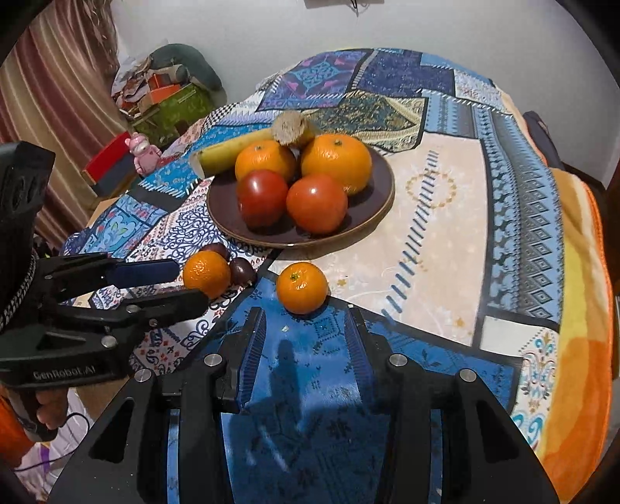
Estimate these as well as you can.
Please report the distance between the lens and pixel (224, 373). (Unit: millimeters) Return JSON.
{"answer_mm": 72}
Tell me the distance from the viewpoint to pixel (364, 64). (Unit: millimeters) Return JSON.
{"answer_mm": 399}
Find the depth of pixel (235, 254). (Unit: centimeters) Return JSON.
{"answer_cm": 20.3}
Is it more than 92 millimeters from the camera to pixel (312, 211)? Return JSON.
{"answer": true}
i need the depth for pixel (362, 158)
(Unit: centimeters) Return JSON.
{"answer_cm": 19.3}
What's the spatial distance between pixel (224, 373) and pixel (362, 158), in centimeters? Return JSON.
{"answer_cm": 19.2}
